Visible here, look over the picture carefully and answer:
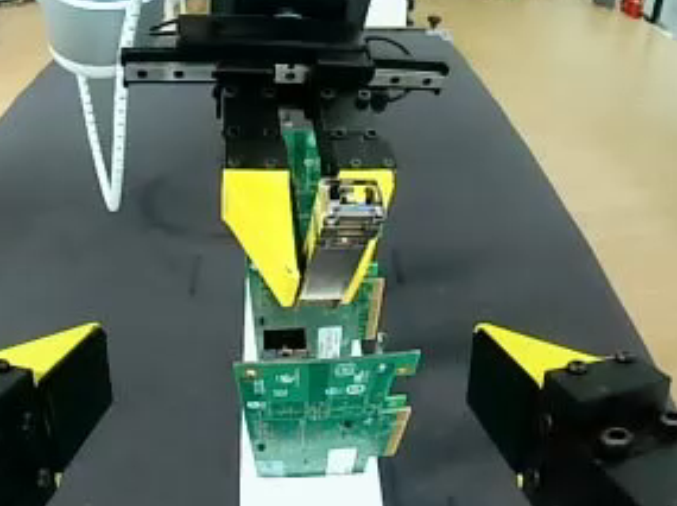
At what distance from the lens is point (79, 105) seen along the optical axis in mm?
592

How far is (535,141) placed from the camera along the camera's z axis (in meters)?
1.937

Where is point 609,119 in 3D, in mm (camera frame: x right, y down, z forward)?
(1300, -574, 2086)

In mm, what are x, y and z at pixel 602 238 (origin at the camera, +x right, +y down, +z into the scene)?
(877, -14, 1518)

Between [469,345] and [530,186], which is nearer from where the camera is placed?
[469,345]

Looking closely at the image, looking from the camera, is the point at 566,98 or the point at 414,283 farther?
the point at 566,98

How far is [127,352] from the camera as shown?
13.17 inches

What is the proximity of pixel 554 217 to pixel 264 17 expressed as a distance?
359 millimetres

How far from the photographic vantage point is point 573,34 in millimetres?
2906

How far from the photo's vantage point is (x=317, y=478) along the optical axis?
27.1cm

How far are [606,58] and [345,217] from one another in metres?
3.251

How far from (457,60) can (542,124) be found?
1539mm

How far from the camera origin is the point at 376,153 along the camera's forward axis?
175mm

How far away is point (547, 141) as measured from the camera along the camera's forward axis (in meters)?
1.939

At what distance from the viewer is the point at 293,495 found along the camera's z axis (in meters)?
0.263

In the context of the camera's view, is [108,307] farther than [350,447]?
Yes

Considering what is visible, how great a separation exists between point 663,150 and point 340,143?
2.311 meters

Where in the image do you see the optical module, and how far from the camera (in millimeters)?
[340,248], 124 millimeters
